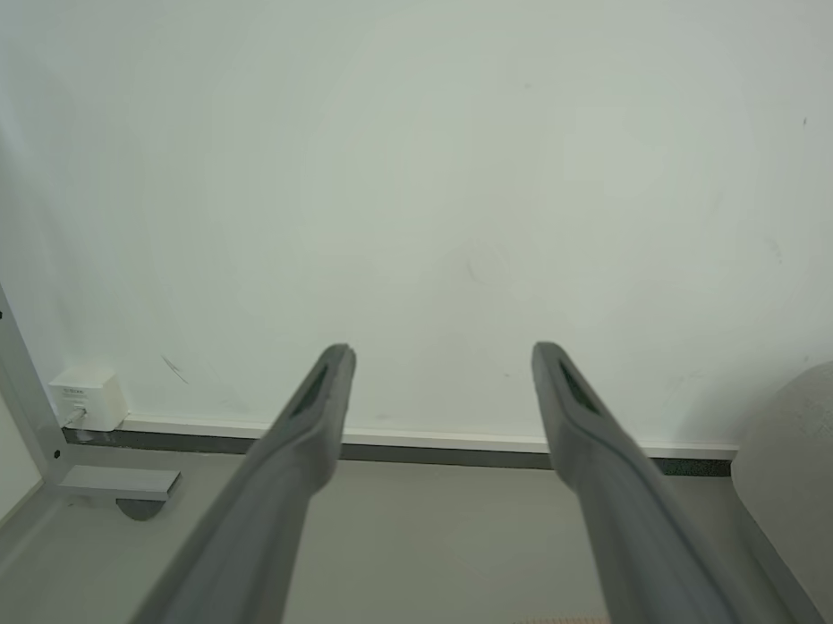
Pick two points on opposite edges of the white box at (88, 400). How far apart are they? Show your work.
Real size ≈ 10.9 cm
Endpoints: (79, 366), (97, 430)
Apparent size = sqrt((97 - 79)^2 + (430 - 366)^2) = 66 px
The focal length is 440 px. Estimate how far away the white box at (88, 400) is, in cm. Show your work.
Depth = focal length * real size / apparent size = 440 * 10.9 / 66 = 72.7 cm
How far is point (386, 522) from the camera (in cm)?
68.0
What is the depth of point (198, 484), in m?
0.718
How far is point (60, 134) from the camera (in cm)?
55.4
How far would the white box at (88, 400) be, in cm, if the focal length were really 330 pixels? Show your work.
Depth = focal length * real size / apparent size = 330 * 10.9 / 66 = 54.5 cm
